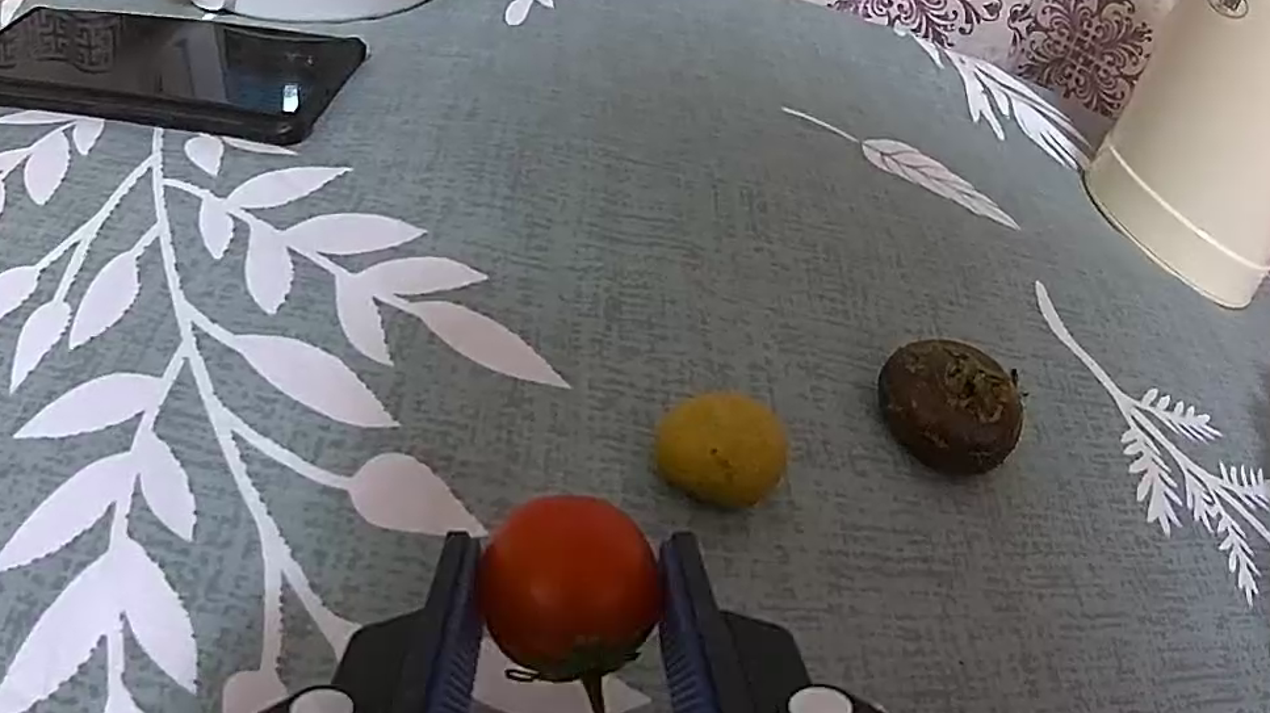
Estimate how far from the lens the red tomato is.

Maybe 0.110 m.

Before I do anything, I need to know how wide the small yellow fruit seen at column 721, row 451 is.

I'd estimate 0.030 m.

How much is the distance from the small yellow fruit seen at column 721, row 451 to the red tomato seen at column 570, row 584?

Best guess: 0.066 m.

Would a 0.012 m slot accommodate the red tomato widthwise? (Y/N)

N.

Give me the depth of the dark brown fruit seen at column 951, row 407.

The depth is 0.190 m.

